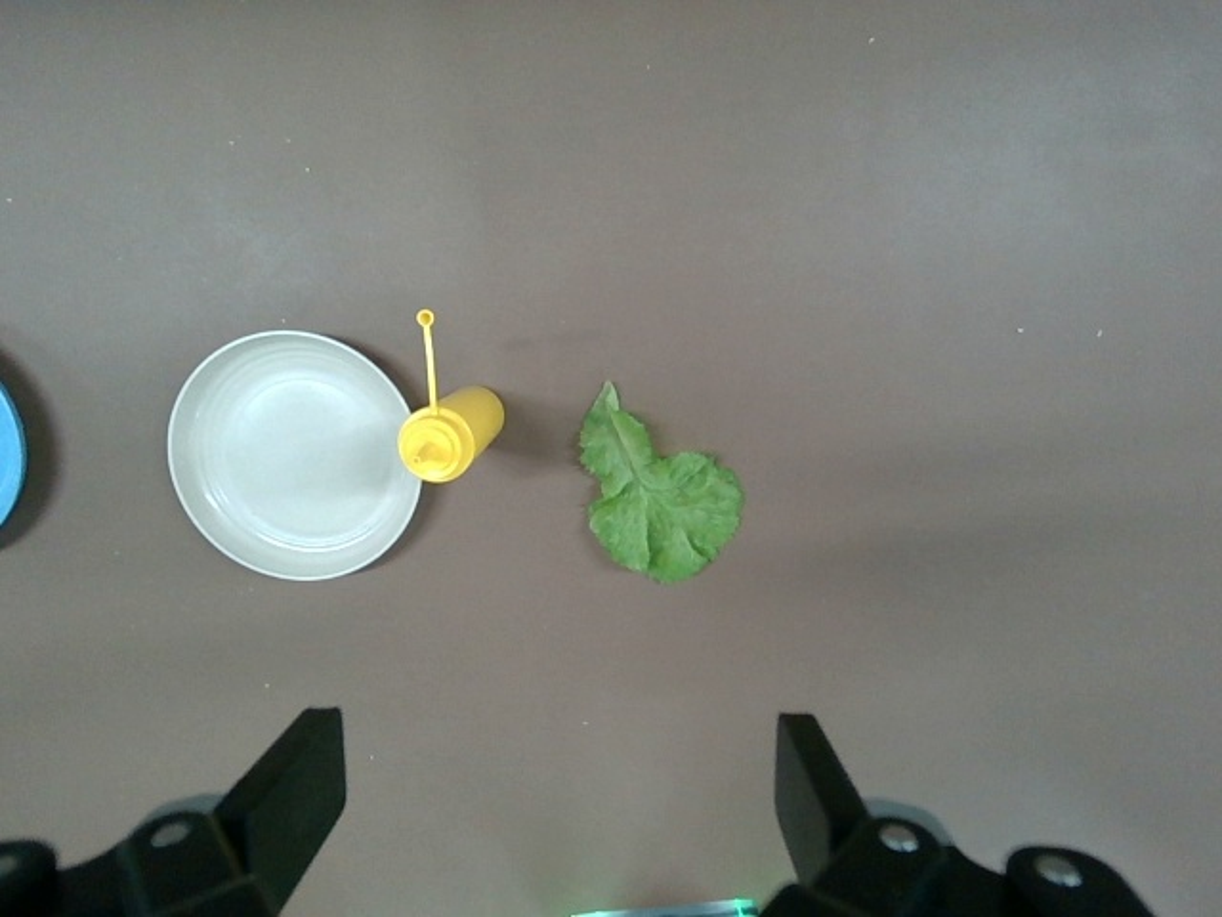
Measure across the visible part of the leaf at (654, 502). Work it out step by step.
True size: about 14.3 cm
Edge pixels: (579, 448), (720, 550)
Apparent size = sqrt((720 - 579)^2 + (550 - 448)^2) = 174 px
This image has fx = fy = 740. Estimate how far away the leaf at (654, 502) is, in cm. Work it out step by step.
Distance = focal length * true size / apparent size = 740 * 14.3 / 174 = 60.8 cm
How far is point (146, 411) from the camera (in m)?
0.587
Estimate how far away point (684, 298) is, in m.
0.572
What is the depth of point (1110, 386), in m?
0.587
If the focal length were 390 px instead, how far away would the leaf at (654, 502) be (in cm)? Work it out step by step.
Distance = focal length * true size / apparent size = 390 * 14.3 / 174 = 32.1 cm
